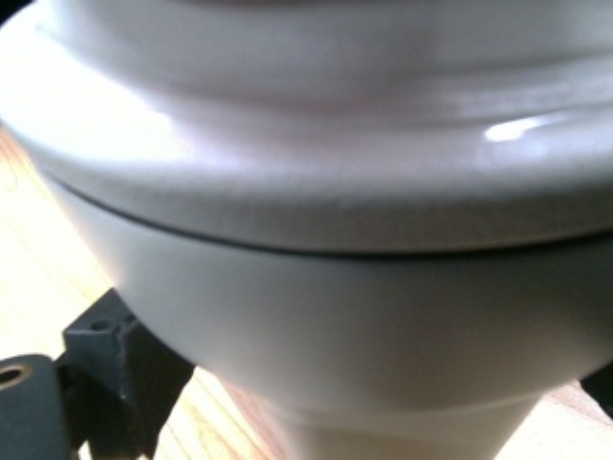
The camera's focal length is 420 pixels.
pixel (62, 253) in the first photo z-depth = 22.6 cm
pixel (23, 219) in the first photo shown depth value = 24.9 cm
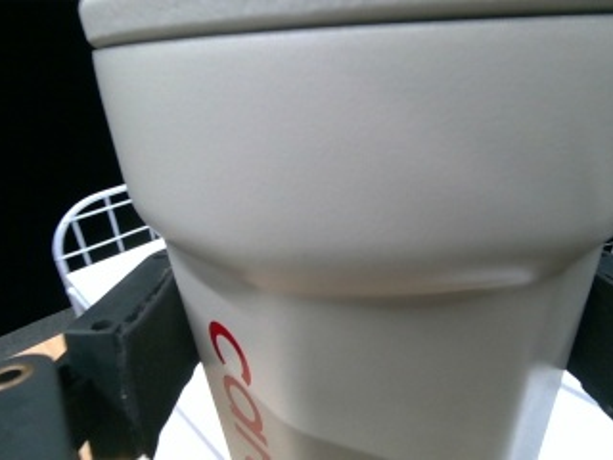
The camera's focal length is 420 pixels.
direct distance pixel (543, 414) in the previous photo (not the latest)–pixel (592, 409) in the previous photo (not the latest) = 1.9 cm
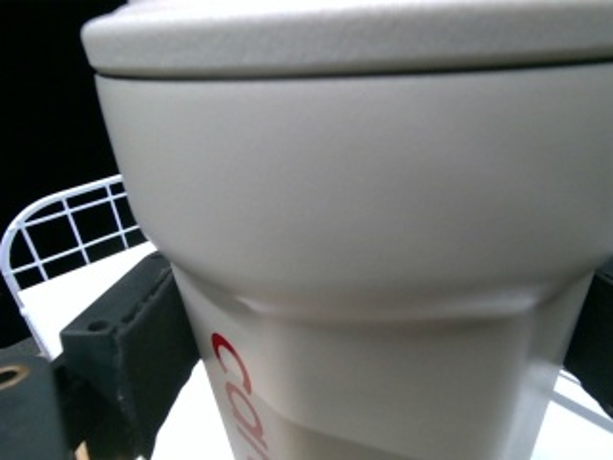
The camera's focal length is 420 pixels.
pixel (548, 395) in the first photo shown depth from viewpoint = 14.7 cm
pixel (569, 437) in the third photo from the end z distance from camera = 13.6 cm
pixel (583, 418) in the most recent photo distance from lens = 15.9 cm
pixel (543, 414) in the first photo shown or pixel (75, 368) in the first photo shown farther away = Pixel (543, 414) in the first photo shown
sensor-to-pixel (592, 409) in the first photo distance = 14.1 cm
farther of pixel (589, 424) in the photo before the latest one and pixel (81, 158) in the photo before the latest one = Pixel (81, 158) in the photo before the latest one
